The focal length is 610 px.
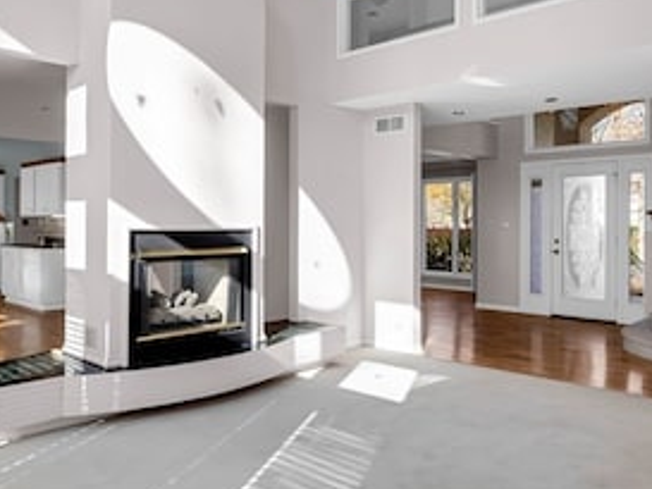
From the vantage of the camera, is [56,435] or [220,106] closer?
[56,435]

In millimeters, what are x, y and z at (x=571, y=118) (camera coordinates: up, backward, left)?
(1747, -8413, -3315)

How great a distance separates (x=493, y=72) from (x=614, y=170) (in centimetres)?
372

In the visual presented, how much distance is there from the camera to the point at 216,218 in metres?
4.57

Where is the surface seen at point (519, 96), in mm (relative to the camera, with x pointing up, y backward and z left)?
(1380, -5666, -1764)

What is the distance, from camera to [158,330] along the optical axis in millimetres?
4230

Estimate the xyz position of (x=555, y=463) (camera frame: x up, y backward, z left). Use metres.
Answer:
(-1.15, -3.40, -1.21)

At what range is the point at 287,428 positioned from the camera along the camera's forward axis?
3.88 m

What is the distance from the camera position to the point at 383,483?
311cm

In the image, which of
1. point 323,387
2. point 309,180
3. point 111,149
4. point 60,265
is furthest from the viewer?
point 60,265

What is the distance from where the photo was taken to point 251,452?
3.47 m

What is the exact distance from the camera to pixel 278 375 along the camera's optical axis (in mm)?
5011

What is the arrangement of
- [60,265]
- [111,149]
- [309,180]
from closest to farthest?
[111,149] → [309,180] → [60,265]

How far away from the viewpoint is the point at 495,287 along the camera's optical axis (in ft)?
29.9

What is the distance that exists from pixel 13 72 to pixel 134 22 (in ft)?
4.08

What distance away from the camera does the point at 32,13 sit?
398 centimetres

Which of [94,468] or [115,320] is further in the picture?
[115,320]

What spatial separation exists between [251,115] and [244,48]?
53 cm

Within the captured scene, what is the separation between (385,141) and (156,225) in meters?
2.83

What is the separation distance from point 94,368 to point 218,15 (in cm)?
271

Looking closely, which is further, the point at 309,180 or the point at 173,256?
the point at 309,180

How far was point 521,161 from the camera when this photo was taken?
345 inches

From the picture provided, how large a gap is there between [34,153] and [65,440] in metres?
7.33
